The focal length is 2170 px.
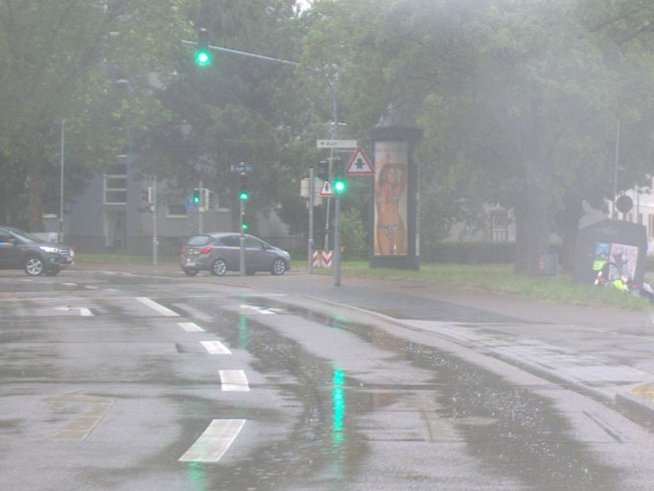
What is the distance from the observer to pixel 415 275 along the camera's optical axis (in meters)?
56.2

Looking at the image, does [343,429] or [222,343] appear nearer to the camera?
[222,343]

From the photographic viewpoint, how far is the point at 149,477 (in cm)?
1285

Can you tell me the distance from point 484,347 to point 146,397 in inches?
343

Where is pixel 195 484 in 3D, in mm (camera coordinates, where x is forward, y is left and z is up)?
(12522, 758, -1373)

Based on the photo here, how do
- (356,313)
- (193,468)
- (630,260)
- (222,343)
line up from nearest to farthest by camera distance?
(193,468), (222,343), (630,260), (356,313)

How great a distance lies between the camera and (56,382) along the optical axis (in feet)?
66.2

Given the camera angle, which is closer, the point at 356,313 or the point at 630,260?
the point at 630,260

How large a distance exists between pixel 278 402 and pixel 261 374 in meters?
3.29

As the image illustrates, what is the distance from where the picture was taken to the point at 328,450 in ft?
181

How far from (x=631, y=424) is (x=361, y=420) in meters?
38.6

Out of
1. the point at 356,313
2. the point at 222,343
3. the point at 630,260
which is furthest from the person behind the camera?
the point at 356,313

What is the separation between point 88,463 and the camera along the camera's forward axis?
1352cm

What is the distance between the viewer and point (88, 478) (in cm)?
1280

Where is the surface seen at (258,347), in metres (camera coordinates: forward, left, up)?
(25.92, 0.82, -1.21)

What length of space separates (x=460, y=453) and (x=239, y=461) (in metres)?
1.49

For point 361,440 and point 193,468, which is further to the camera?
point 361,440

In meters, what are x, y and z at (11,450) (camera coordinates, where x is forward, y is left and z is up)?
(13.87, 2.01, -1.29)

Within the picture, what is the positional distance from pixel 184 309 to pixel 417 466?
2481 cm

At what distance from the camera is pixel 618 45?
49.7 m

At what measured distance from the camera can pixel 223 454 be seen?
1409 cm

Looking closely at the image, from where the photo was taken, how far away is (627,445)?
14967mm

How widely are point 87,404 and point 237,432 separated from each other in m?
2.56
